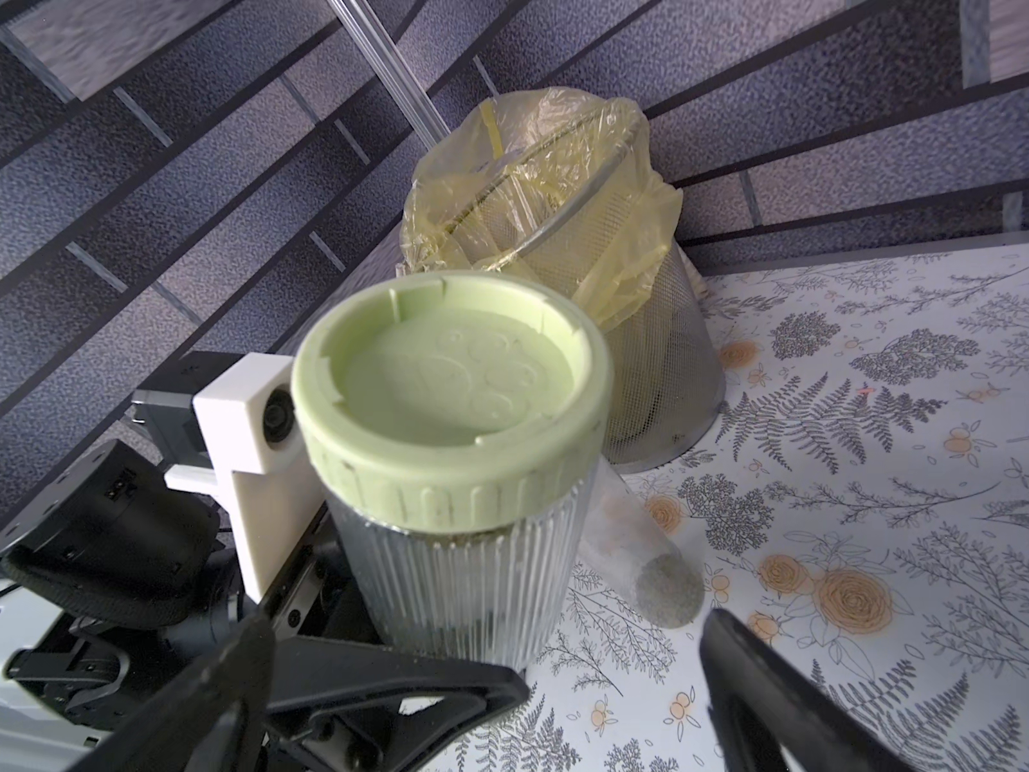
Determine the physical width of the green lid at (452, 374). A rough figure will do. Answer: around 7 centimeters
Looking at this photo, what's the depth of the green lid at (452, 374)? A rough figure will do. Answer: around 12 centimeters
